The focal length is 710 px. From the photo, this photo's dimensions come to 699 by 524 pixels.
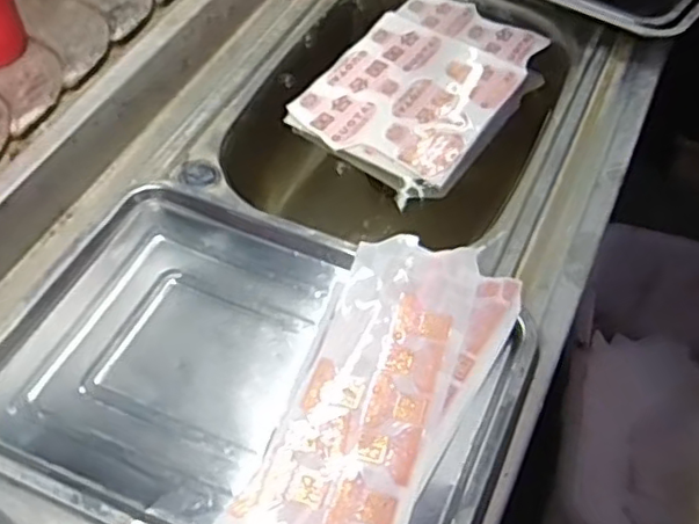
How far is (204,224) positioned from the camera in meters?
0.625

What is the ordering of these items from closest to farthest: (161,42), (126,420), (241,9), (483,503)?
(483,503), (126,420), (161,42), (241,9)

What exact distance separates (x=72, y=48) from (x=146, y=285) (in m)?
0.292

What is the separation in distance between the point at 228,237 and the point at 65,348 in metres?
0.160

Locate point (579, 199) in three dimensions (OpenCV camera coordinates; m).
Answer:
(0.214, -0.055, 0.657)

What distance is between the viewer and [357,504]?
18.34 inches

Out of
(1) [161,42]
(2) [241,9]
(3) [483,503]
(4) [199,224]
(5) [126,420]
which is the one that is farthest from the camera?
(2) [241,9]

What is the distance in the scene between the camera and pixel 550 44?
0.838m

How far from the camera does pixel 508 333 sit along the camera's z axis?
550 millimetres

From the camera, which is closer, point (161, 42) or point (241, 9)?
point (161, 42)

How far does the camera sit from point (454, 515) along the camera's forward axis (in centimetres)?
45.3

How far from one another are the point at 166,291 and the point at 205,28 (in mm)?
340

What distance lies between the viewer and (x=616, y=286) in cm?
125.7

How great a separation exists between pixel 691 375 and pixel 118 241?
108.6cm

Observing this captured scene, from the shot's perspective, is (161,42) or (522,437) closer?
(522,437)

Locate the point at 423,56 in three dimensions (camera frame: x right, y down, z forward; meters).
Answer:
(0.084, -0.223, 0.813)

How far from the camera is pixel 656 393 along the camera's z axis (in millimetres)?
1229

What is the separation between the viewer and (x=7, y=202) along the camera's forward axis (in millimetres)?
618

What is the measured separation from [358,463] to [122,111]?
420 mm

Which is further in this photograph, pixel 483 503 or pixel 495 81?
pixel 495 81

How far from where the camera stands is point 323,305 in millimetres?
578

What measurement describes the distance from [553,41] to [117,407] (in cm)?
63.0

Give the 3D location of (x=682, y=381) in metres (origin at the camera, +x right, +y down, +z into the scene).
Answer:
(0.616, 0.224, 1.261)
